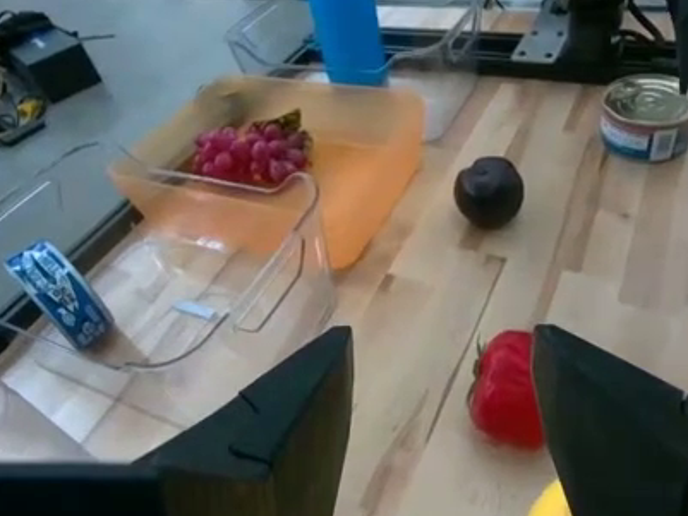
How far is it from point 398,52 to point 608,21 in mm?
253

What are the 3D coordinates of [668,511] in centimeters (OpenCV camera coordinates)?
(3.7, 2.9, 6.1)

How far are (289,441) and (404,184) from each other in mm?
473

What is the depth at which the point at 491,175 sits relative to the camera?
0.441 m

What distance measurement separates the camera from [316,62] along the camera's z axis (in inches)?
29.31

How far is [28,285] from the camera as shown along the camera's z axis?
0.407 metres

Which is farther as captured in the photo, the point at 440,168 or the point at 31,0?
the point at 31,0

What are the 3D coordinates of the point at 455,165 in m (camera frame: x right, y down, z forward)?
(0.111, -0.091, 0.538)

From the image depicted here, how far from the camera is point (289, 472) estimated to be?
0.064 metres

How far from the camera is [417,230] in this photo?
48.4cm

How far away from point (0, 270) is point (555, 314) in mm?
433

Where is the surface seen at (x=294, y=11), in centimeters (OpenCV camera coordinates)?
(-6.2, -31.7, 71.3)

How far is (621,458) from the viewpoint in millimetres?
70

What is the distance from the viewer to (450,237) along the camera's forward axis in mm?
470

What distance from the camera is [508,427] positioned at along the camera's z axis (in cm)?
30.6

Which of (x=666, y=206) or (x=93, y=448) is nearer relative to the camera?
(x=93, y=448)

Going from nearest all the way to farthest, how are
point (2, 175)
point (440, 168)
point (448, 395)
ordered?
point (448, 395)
point (440, 168)
point (2, 175)

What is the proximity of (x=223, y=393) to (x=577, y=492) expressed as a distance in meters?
0.351

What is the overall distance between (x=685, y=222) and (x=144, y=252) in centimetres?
47.7

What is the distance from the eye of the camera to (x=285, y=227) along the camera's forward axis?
0.443 metres

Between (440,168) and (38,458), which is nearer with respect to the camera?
(38,458)

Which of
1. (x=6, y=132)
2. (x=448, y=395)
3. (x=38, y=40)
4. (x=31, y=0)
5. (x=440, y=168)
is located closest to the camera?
(x=448, y=395)

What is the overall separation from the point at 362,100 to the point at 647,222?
287 mm
